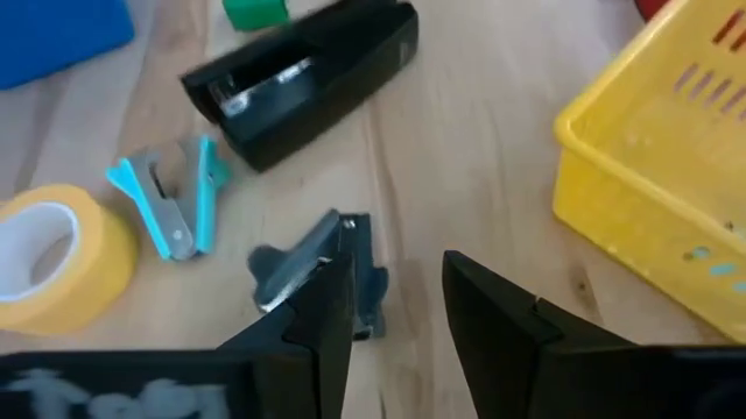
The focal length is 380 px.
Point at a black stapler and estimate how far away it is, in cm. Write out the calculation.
Location: (278, 89)
Opposite edges: (220, 124), (418, 25)
Size in pixels = √((418 − 220)² + (124 − 25)²) = 221 px
Real size ≈ 11.0 cm
Distance = focal length × real size / size in pixels = 380 × 11.0 / 221 = 18.9 cm
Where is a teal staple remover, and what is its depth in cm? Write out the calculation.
Location: (177, 215)
Opposite edges: (142, 217), (229, 171)
Size in pixels = √((229 − 142)² + (217 − 171)²) = 98 px
Real size ≈ 4.2 cm
Distance = focal length × real size / size in pixels = 380 × 4.2 / 98 = 16.3 cm
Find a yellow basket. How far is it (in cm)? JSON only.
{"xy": [651, 129], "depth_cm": 17.6}
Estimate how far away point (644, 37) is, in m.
0.13
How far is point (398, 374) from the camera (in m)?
0.14
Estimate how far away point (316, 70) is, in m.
0.18
